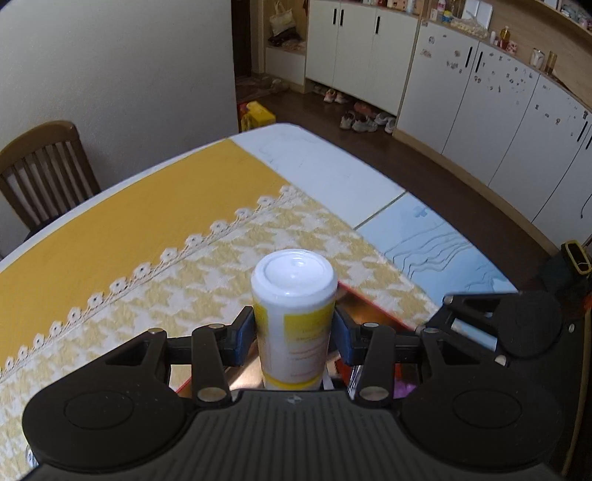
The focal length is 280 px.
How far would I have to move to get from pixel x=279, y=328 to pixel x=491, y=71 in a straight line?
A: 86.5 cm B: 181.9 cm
B
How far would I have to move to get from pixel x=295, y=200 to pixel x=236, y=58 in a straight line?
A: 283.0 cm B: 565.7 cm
A
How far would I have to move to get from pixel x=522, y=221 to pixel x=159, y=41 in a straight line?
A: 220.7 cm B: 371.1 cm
A
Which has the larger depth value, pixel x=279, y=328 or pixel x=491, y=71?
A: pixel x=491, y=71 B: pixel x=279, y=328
A
